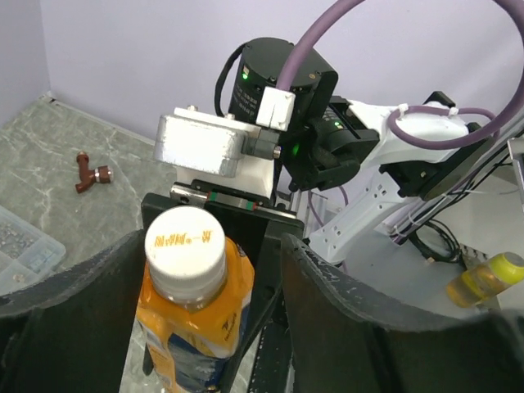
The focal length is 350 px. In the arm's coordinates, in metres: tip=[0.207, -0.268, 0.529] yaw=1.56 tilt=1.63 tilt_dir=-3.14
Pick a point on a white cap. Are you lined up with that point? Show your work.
White cap: at (186, 241)
Where the gripper would land if lowered vertically: (213, 240)
Error right in the image ≈ -0.012 m
Error up in the image ≈ -0.011 m
Image right, in the arm's axes = (cos(yaw), sin(yaw)) = (cos(1.56), sin(1.56)) = (0.011, 1.000)
Image up, in the arm's axes = (-sin(yaw), cos(yaw)) = (-1.000, 0.011)
Move = error right × image right + error up × image up = -0.012 × (0.011, 1.000) + (-0.011) × (-1.000, 0.011) = (0.011, -0.012) m
Goal = tip + move = (0.207, -0.268) + (0.011, -0.012) = (0.218, -0.280) m
Length of the move = √(0.011² + (-0.012)²) = 0.016 m
Lined up (within 0.02 m)? 0.016 < 0.02, so yes
